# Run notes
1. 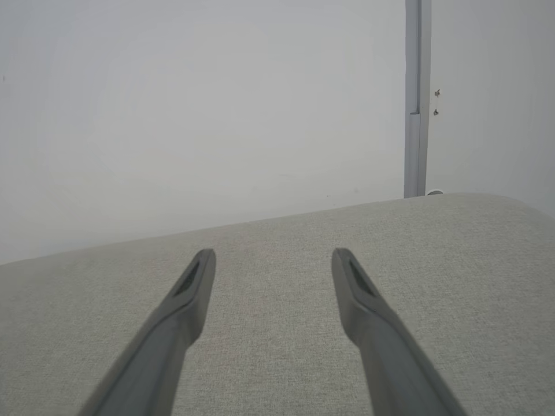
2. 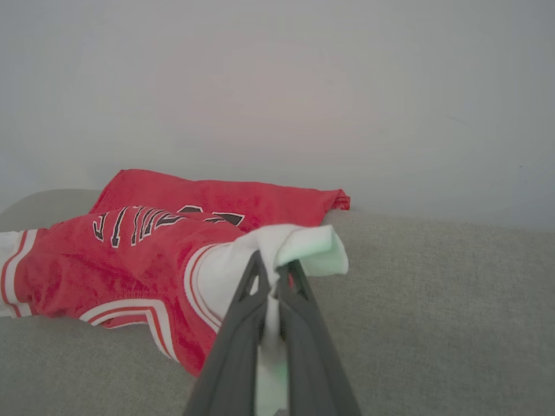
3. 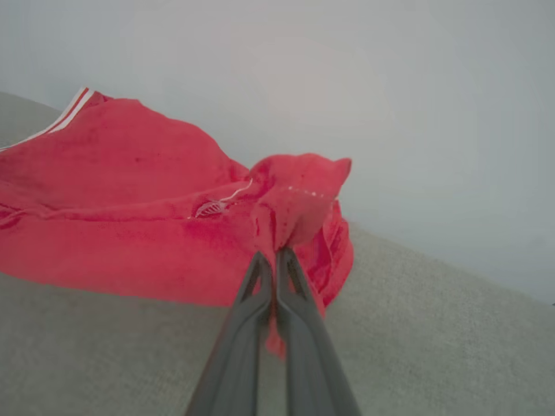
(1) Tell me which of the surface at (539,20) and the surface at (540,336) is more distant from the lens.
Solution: The surface at (540,336)
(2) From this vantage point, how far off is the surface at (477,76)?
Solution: 266 mm
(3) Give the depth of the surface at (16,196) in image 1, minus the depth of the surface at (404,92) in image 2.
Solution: 305 mm
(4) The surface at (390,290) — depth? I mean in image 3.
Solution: 264 mm
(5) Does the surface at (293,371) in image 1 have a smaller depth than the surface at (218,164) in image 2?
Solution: Yes
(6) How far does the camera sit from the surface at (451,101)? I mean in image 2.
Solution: 304 mm
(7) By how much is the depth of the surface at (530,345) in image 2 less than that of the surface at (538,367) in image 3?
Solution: 36 mm
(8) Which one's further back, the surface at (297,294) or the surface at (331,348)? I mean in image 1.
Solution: The surface at (297,294)
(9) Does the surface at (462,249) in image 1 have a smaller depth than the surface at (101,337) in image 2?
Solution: No
